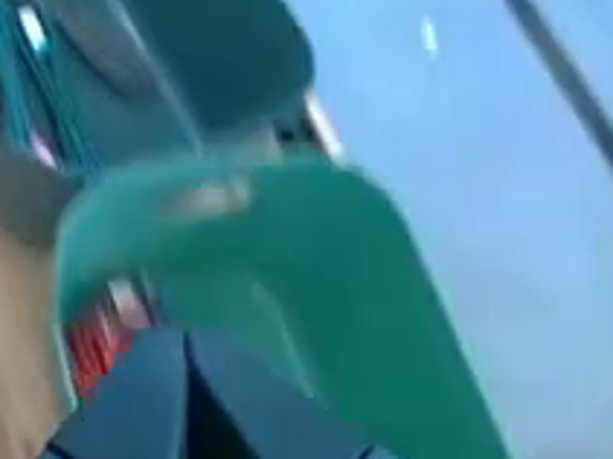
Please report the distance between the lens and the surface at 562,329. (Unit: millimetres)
1839

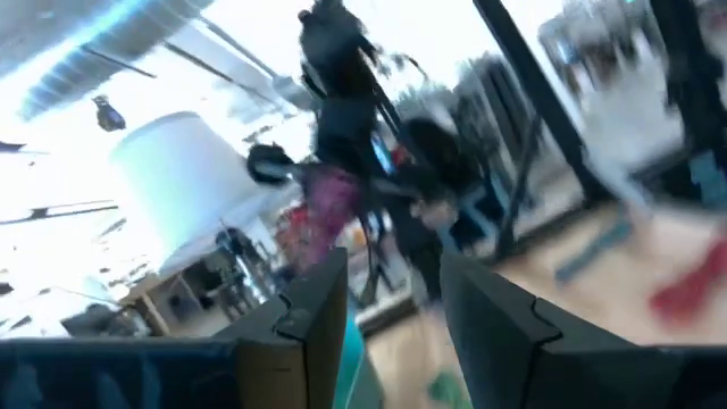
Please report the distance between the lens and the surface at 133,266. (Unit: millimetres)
4225

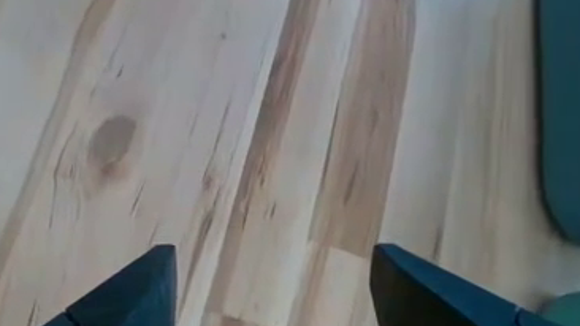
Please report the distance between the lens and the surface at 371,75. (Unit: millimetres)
319

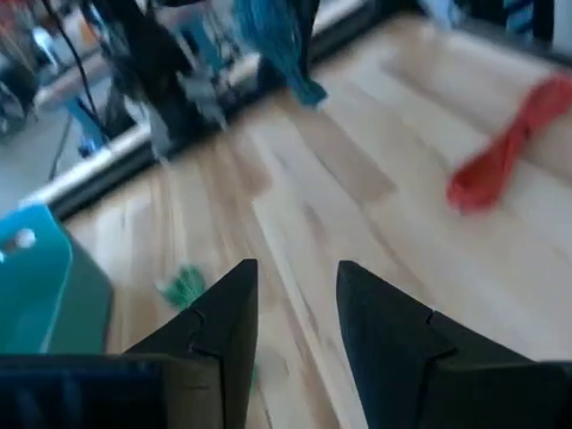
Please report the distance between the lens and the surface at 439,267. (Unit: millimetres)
292

